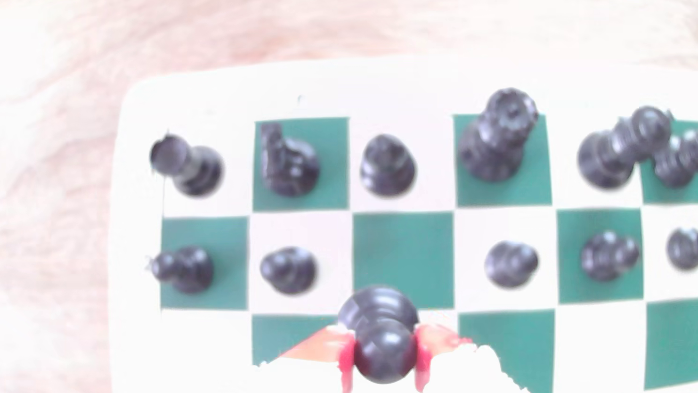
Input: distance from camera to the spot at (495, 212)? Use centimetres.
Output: 20.8 centimetres
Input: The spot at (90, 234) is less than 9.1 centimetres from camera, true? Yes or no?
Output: no
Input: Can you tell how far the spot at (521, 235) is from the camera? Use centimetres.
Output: 20.5 centimetres
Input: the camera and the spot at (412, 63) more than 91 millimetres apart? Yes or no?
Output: yes
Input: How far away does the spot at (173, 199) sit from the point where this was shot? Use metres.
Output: 0.222 metres
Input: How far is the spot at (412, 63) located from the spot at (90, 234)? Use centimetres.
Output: 15.0 centimetres
